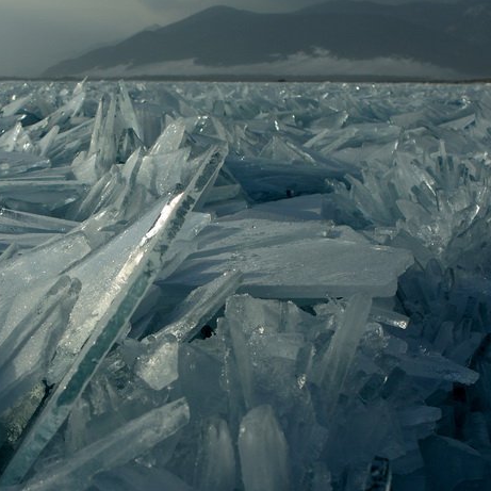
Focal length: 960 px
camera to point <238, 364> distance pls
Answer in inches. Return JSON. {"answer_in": 71.1}
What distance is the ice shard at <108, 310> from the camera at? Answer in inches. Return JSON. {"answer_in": 70.3}
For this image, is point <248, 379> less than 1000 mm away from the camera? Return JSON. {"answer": false}
